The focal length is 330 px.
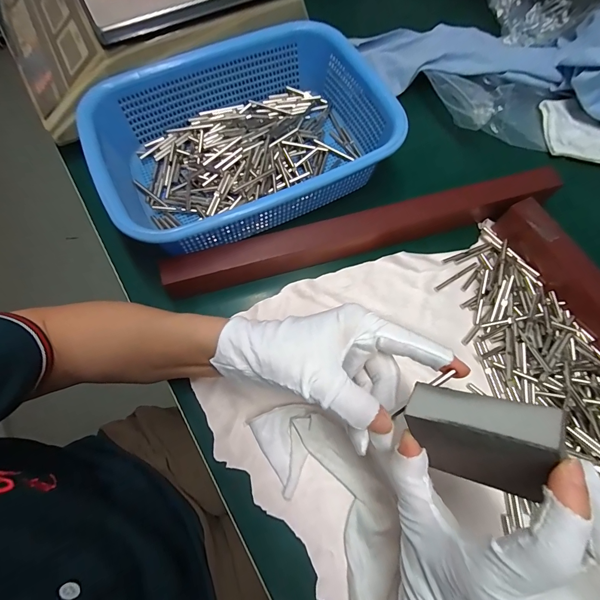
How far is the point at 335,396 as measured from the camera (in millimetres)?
191

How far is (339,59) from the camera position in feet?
1.202

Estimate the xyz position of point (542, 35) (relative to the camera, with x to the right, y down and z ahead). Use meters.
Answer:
(0.321, -0.351, 0.440)

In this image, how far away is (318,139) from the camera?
390 millimetres

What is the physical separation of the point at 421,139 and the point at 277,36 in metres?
0.216

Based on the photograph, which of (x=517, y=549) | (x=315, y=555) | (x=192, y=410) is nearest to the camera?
(x=517, y=549)

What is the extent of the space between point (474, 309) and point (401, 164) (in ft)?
0.805

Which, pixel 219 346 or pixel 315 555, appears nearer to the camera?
pixel 219 346

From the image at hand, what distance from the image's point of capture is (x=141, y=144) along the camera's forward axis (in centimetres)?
38.1

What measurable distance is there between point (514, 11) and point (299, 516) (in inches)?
25.30

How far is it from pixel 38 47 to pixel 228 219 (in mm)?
334

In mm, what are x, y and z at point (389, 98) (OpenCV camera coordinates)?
(87, -196, 322)

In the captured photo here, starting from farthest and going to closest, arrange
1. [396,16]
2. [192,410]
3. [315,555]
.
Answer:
1. [396,16]
2. [192,410]
3. [315,555]

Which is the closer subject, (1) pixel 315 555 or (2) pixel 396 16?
(1) pixel 315 555

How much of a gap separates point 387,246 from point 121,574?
338mm

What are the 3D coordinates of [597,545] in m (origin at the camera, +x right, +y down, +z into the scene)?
(0.121, 0.100, 0.135)

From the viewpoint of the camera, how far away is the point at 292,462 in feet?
0.884

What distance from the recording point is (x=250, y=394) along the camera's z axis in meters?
0.294

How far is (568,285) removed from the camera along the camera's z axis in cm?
31.1

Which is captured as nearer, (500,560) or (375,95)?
(500,560)

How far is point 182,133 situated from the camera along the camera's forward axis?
0.382 meters

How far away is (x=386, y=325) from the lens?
208mm

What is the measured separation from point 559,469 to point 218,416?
0.232 meters
